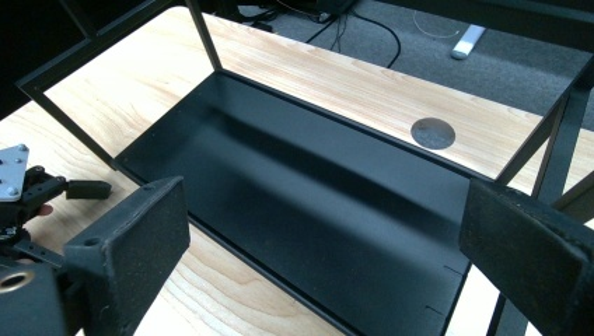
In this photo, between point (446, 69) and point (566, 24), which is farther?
point (446, 69)

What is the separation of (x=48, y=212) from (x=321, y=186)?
0.261 m

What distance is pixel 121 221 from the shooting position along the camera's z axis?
2.56 inches

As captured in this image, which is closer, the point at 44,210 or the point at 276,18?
the point at 44,210

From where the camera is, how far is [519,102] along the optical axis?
1.125m

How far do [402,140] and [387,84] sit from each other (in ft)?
0.344

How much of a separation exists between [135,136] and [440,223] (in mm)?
342

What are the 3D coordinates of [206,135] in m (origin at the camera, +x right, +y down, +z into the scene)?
(-0.101, -0.037, 0.342)

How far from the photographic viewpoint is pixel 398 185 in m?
0.280

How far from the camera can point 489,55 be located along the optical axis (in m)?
1.289

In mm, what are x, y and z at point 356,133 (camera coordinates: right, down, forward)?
(63, -36, 318)

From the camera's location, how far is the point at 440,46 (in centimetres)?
135.4

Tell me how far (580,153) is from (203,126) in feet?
1.261

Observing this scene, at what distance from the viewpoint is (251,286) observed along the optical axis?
0.817 feet

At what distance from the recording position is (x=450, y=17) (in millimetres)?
184

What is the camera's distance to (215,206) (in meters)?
0.289

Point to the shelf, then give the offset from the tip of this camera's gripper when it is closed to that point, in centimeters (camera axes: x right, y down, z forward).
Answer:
[306,195], offset (0.0, 1.9, 17.3)
